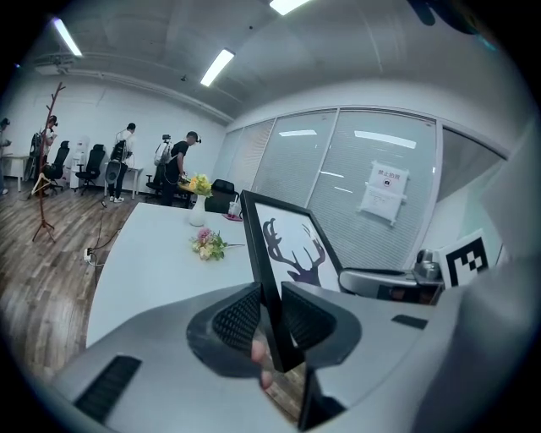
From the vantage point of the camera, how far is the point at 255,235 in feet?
0.44

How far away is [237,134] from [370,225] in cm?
336.3

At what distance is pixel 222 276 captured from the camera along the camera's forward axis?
44.0cm

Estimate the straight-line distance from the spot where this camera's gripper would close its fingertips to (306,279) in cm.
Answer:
4.7

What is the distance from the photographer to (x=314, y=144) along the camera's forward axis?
4.463 feet

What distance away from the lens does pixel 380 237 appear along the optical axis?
85.6cm

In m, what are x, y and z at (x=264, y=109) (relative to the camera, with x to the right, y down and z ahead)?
(-0.104, -2.285, 2.203)

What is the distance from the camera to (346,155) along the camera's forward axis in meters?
1.10

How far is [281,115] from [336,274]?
243.2cm

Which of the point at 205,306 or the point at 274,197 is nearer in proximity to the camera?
the point at 205,306

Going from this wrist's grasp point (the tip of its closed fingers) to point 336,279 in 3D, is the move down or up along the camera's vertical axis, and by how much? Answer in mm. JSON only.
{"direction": "down", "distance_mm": 37}

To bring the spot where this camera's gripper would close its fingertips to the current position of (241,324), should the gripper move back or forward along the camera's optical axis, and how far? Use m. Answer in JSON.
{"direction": "back", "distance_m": 0.033}

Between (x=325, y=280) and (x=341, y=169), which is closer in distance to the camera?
(x=325, y=280)

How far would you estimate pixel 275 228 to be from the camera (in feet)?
0.51

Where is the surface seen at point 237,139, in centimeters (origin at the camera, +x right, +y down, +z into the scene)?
(-80.3, -198.4, 285.3)

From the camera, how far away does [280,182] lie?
5.532 ft

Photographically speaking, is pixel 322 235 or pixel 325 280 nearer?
pixel 325 280

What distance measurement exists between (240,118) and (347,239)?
12.246ft

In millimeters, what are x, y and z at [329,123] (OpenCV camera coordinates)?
(717, -1125, 1235)

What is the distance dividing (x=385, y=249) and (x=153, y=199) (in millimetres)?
4469

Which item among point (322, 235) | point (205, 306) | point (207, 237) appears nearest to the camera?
point (205, 306)

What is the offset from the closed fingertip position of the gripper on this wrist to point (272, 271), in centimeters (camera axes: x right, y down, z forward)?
(-0.5, 0.0, 1.1)

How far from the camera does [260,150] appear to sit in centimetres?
208.0

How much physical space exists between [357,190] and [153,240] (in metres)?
1.49

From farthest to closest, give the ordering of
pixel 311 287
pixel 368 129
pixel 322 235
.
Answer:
1. pixel 368 129
2. pixel 322 235
3. pixel 311 287

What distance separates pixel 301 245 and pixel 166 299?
1.261ft

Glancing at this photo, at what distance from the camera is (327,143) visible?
124.2 centimetres
